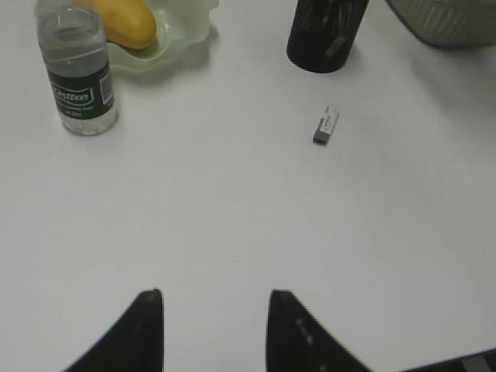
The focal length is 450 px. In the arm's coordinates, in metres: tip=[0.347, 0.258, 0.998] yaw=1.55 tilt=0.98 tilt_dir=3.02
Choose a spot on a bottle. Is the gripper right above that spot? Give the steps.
Bottle: at (77, 77)
Where the gripper would land: below the image
Error right in the image ≈ -0.101 m
Error up in the image ≈ 0.295 m
Image right, in the arm's axes = (cos(yaw), sin(yaw)) = (cos(1.55), sin(1.55)) = (0.021, 1.000)
Image up, in the arm's axes = (-sin(yaw), cos(yaw)) = (-1.000, 0.021)
Move = error right · image right + error up · image up = -0.101 · (0.021, 1.000) + 0.295 · (-1.000, 0.021) = (-0.297, -0.095) m
Goal = tip + move = (0.347, 0.258) + (-0.297, -0.095) = (0.050, 0.163) m
Distance to move = √((-0.297)² + (-0.095)²) = 0.312 m
Lined up (within 0.02 m)? 0.312 ≥ 0.02, so no
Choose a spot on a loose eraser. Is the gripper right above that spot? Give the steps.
Loose eraser: at (327, 124)
Where the gripper would land: below the image
Error right in the image ≈ 0.168 m
Error up in the image ≈ 0.333 m
Image right, in the arm's axes = (cos(yaw), sin(yaw)) = (cos(1.55), sin(1.55)) = (0.021, 1.000)
Image up, in the arm's axes = (-sin(yaw), cos(yaw)) = (-1.000, 0.021)
Move = error right · image right + error up · image up = 0.168 · (0.021, 1.000) + 0.333 · (-1.000, 0.021) = (-0.329, 0.175) m
Goal = tip + move = (0.347, 0.258) + (-0.329, 0.175) = (0.018, 0.433) m
Distance to move = √((-0.329)² + 0.175²) = 0.373 m
Lined up (within 0.02 m)? 0.373 ≥ 0.02, so no
